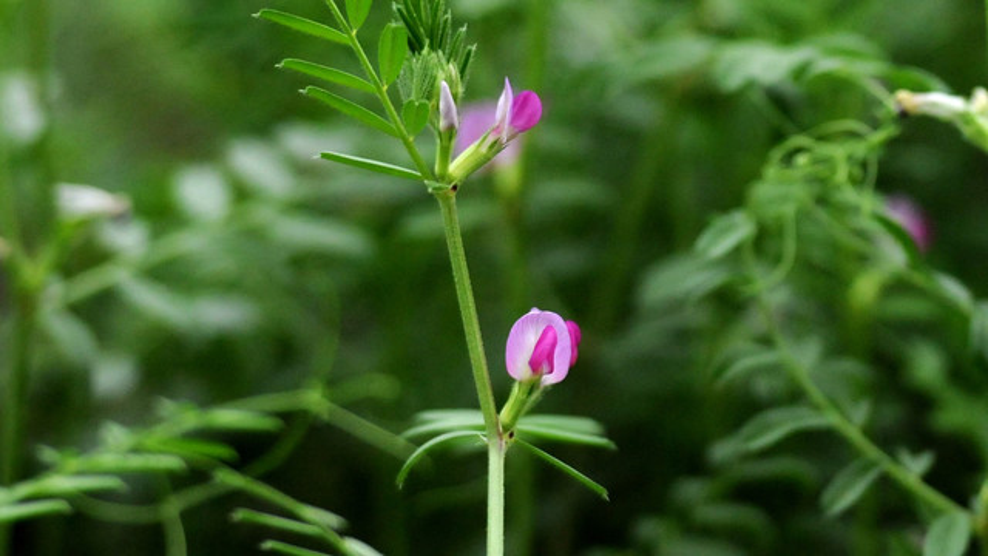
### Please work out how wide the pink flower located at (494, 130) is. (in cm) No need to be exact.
approx. 1cm

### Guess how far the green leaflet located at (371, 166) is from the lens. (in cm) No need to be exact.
approx. 28cm

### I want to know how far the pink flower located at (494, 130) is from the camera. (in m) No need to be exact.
approx. 0.30m

